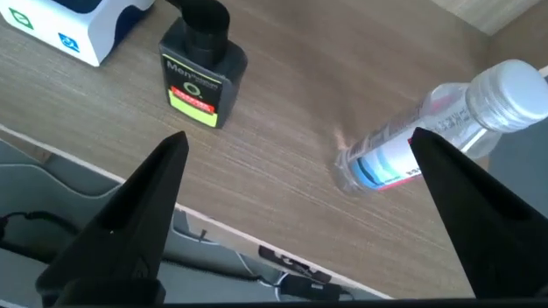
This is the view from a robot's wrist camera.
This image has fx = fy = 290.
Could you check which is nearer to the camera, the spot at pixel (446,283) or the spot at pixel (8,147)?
the spot at pixel (446,283)
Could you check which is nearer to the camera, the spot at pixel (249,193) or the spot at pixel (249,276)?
the spot at pixel (249,193)
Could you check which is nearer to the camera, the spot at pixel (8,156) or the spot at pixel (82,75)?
the spot at pixel (82,75)
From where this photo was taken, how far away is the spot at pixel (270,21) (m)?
~0.385 metres
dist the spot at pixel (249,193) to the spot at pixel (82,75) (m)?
~0.214 metres
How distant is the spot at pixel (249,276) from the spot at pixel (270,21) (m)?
~0.845 metres
